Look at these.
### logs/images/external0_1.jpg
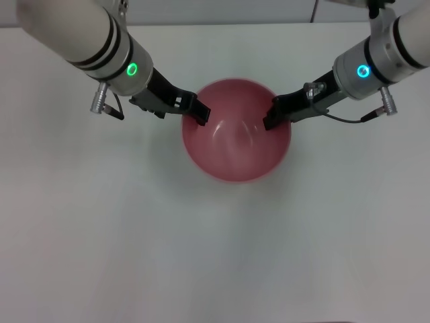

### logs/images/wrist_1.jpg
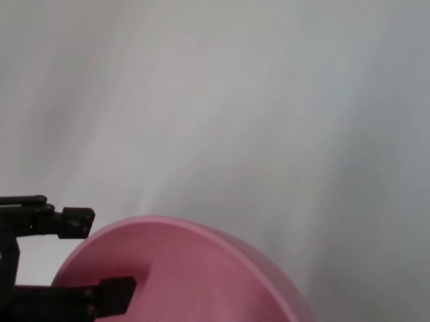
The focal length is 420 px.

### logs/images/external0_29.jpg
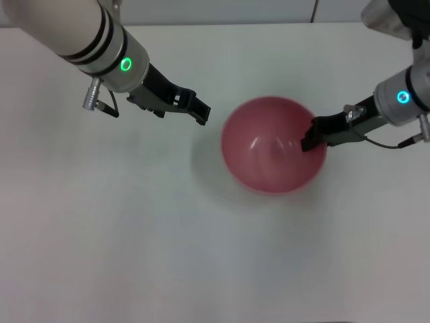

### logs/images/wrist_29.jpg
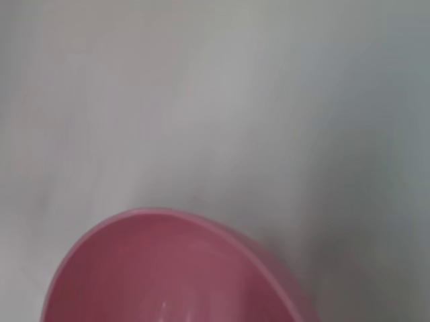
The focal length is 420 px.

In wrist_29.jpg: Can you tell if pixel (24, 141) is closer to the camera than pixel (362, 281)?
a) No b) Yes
a
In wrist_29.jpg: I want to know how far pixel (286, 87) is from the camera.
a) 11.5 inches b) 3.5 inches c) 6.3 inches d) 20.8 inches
a
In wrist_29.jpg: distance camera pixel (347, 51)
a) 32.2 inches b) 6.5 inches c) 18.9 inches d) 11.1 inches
d
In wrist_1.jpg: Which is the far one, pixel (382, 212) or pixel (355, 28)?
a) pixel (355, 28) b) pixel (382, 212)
a
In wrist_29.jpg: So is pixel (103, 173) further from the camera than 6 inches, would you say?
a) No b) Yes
b
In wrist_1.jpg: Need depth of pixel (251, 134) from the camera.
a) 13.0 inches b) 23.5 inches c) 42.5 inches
a
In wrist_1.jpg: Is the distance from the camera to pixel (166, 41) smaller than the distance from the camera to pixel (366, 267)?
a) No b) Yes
a
